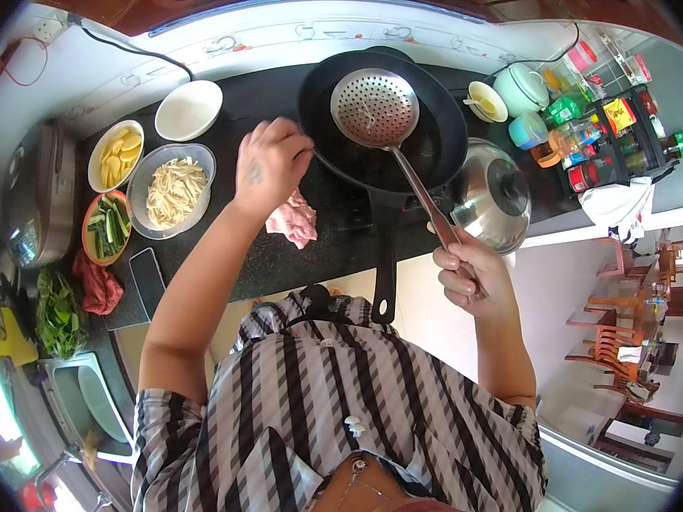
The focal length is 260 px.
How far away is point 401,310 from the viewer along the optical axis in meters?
1.356

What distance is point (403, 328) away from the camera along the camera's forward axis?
139.5 centimetres

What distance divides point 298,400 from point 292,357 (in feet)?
0.145

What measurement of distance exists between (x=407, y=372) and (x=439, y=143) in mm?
495

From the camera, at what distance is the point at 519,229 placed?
0.636 metres

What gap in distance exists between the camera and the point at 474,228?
25.01 inches

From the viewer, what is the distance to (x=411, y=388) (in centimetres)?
21.4

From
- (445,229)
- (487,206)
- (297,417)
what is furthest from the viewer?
(487,206)

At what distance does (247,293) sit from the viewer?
1.687 ft

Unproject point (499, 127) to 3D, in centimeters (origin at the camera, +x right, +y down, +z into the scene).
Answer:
(54.3, -44.3, 70.2)

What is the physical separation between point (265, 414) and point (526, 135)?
3.044 ft

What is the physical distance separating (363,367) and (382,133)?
376mm

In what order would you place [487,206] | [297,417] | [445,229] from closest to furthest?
[297,417] < [445,229] < [487,206]

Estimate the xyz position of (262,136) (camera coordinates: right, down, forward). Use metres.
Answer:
(-0.093, -0.140, 0.276)

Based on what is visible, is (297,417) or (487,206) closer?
(297,417)

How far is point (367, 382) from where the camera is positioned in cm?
21.8

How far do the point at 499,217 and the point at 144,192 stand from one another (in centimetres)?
88.7

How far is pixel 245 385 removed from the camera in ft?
0.632

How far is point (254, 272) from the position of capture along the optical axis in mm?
521

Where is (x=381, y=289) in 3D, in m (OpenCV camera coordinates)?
(0.058, 0.050, 0.381)

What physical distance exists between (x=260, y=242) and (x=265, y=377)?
1.213 ft
